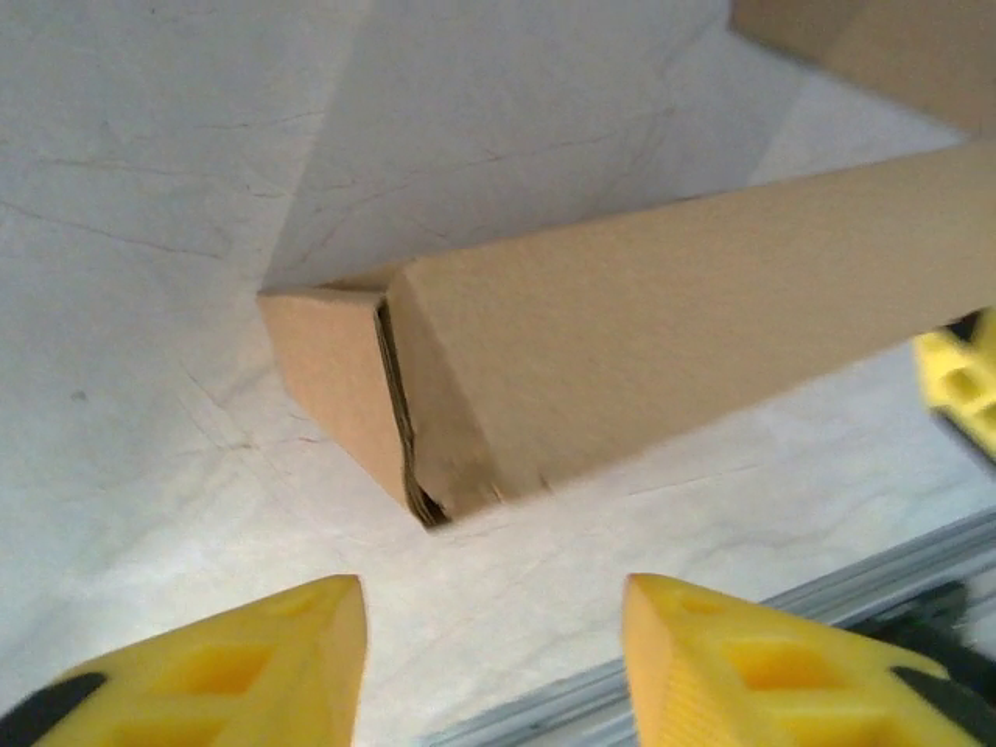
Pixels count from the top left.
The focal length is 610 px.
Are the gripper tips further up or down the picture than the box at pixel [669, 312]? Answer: Down
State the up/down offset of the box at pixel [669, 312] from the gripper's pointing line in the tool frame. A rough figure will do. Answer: Up: 0.04 m
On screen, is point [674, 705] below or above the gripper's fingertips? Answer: Below
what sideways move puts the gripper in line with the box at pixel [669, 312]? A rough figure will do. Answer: Right: 0.03 m
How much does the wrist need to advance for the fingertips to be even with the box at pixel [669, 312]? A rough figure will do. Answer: About 0.03 m
